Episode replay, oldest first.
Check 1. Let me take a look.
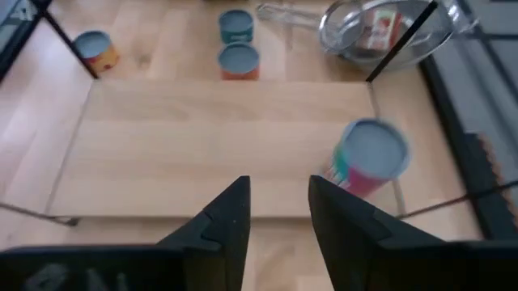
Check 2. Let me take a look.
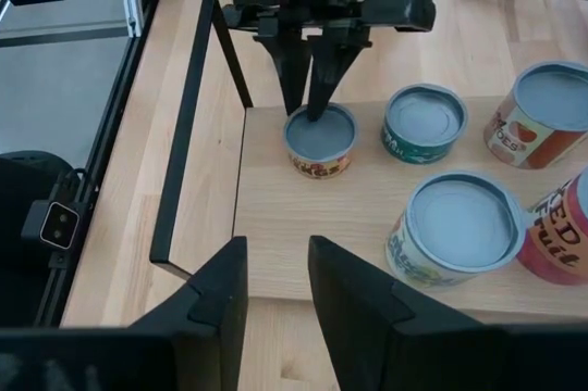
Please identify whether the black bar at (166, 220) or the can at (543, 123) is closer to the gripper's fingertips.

black bar

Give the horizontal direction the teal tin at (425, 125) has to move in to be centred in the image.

left

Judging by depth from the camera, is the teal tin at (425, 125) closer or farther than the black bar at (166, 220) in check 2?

farther

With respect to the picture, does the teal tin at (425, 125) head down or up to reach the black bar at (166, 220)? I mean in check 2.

down

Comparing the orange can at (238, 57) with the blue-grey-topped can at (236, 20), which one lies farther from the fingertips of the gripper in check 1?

blue-grey-topped can

